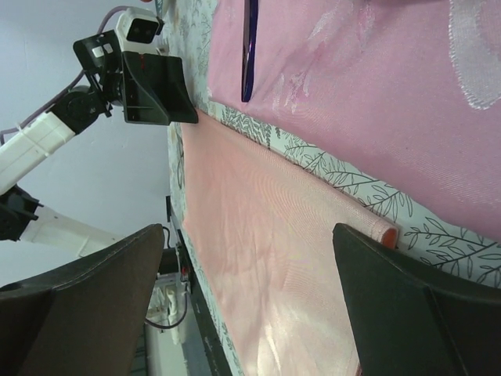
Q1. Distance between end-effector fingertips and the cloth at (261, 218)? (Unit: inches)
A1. roughly 4 in

